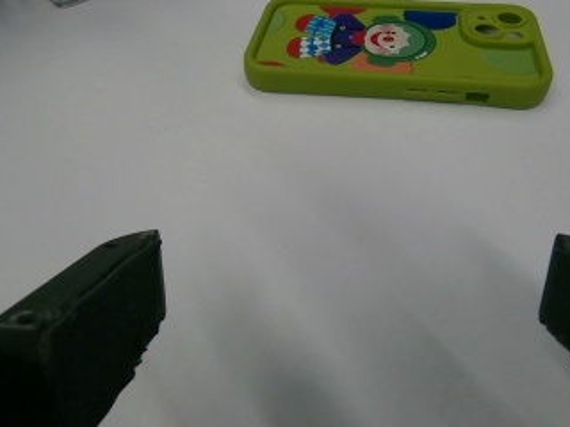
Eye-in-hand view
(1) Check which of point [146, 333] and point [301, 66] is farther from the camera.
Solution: Point [301, 66].
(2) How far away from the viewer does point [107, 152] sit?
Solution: 19.2 cm.
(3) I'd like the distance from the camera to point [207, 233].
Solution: 15.7 cm.
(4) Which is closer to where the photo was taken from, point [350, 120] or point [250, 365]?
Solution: Point [250, 365].
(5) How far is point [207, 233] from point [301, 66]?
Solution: 9.8 cm.
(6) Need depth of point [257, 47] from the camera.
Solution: 20.6 cm.
